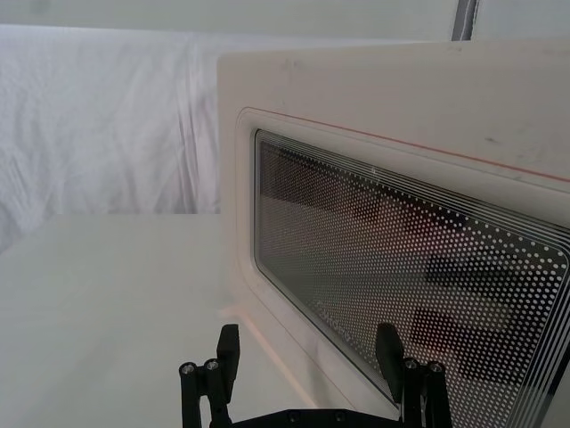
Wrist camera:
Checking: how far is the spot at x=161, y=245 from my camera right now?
20.2in
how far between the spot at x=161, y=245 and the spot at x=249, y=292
8.9in
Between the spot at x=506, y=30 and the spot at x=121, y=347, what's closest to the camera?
The spot at x=121, y=347
